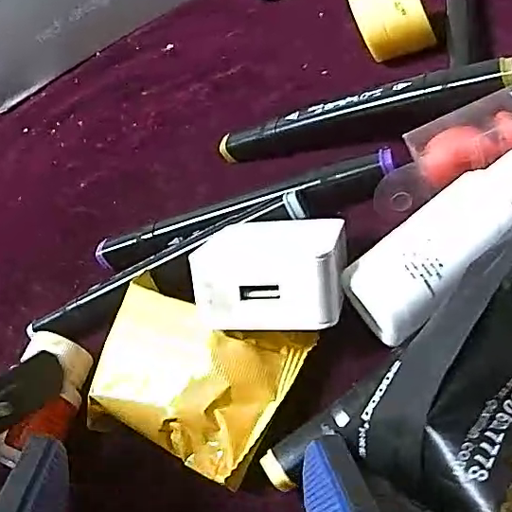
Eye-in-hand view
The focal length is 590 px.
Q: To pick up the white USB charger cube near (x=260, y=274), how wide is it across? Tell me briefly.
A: roughly 45 millimetres
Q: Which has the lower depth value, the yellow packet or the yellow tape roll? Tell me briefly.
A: The yellow packet is nearer.
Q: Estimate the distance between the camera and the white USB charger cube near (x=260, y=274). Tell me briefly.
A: It's 171 millimetres away.
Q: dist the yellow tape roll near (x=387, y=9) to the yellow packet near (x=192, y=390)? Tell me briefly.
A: 188 millimetres or so.
